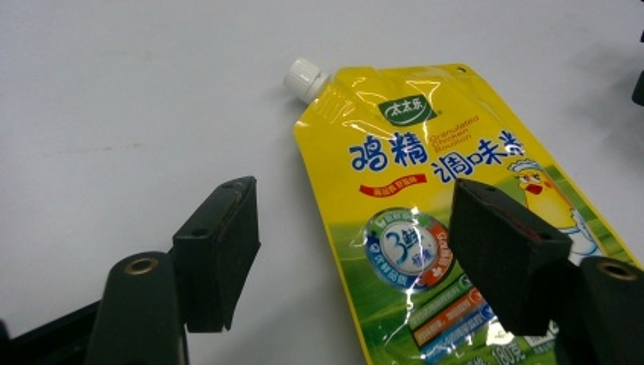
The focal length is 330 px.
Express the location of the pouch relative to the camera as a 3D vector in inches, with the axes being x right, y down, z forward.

(2.3, -0.7, 7.4)

